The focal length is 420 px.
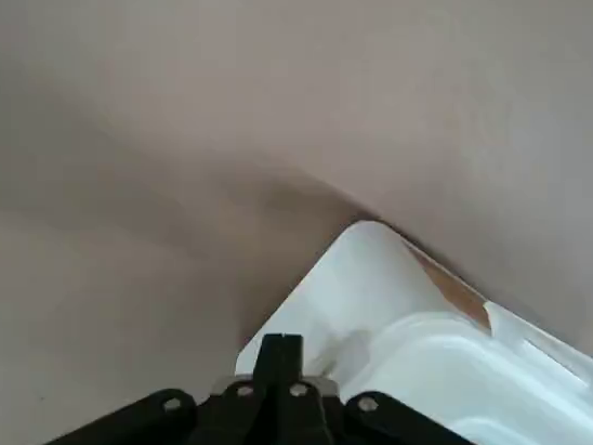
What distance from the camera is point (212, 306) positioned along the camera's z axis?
254 millimetres

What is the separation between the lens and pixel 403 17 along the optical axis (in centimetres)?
19.8

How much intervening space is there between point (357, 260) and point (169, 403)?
0.117 meters

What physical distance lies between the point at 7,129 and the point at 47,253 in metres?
0.069

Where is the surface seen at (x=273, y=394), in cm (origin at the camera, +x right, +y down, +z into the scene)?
(-0.6, 4.8, 11.7)

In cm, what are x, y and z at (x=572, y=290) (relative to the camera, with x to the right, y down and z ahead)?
(18.0, 4.4, 26.7)

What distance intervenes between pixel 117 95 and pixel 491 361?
0.646ft

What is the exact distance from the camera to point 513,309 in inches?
10.60

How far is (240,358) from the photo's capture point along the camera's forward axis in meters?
0.258

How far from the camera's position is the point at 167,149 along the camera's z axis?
0.216m

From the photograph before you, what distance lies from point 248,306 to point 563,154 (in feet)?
0.661

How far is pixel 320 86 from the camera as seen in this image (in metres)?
0.208

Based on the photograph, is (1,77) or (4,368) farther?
(4,368)

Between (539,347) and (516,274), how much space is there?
0.122 metres

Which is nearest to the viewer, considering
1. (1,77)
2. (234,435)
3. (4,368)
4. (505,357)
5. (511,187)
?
(234,435)

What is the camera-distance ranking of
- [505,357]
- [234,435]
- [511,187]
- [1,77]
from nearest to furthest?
[234,435], [505,357], [1,77], [511,187]

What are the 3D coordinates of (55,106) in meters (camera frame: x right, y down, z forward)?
(-0.117, -0.056, 0.205)

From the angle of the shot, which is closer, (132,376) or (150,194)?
(150,194)

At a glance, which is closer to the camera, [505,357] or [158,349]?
[505,357]

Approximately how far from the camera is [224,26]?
7.69 inches

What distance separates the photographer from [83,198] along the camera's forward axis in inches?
8.80

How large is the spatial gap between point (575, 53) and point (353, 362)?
19.4cm

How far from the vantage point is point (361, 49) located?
20.3cm
